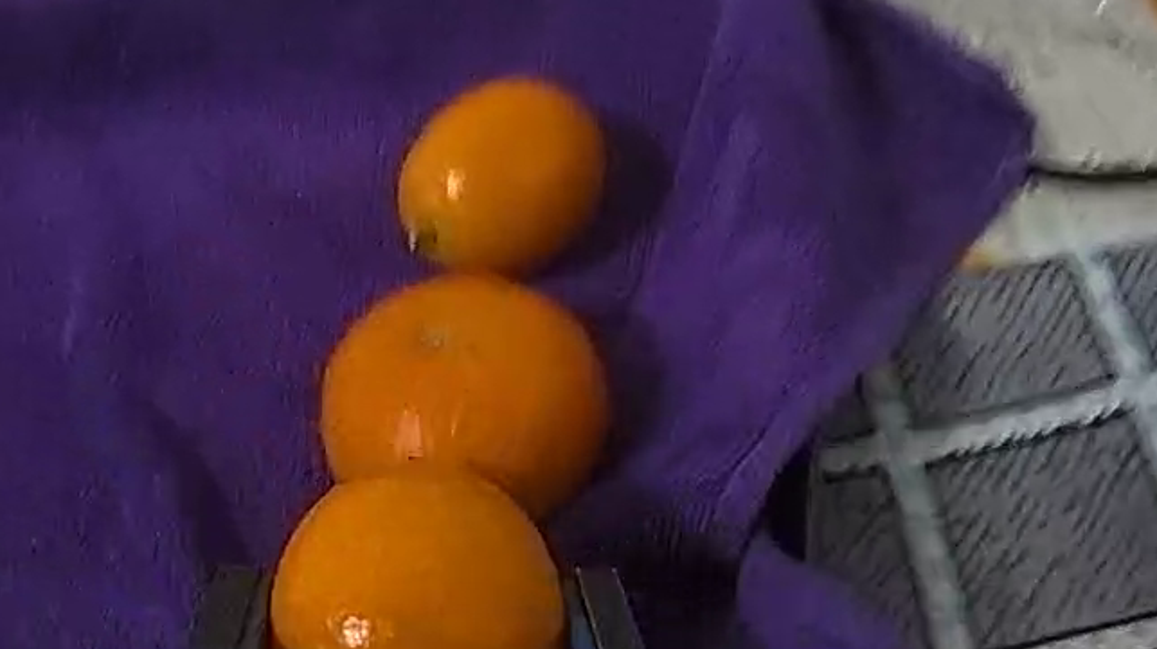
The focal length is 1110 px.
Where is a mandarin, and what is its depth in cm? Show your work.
Location: (418, 615)
Endpoints: (270, 615), (564, 615)
Apparent size = 564 - 270 = 294 px
Actual size ~ 2.9 cm
Distance from the camera = focal length * actual size / apparent size = 1110 * 2.9 / 294 = 10.9 cm
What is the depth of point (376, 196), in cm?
20.9
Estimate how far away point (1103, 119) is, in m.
0.19
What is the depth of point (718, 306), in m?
0.15
